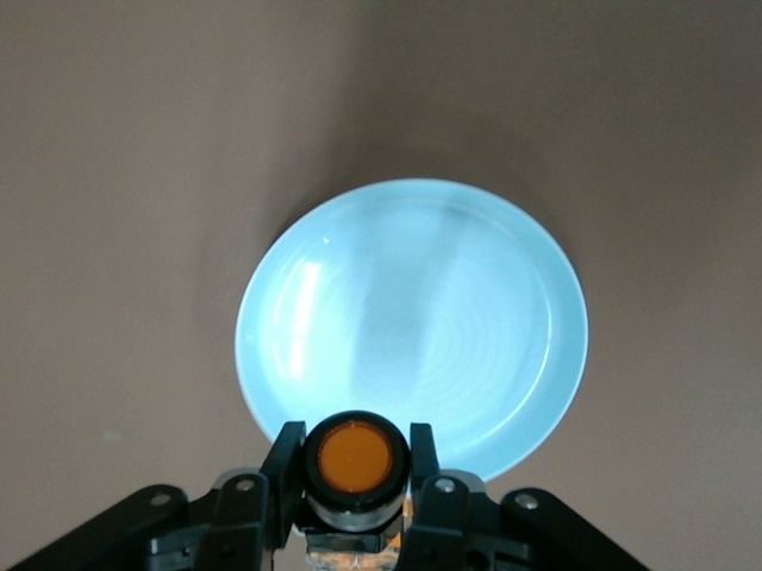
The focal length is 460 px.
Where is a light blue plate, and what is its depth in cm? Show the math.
Location: (417, 300)
Edges: (247, 289), (585, 352)
Span in pixels = √((585 − 247)² + (352 − 289)²) = 344 px
Real span ≈ 17.9 cm
Depth = focal length × real span ÷ span in pixels = 460 × 17.9 ÷ 344 = 23.9 cm
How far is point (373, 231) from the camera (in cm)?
23.2
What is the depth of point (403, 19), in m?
0.207
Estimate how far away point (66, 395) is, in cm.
26.7
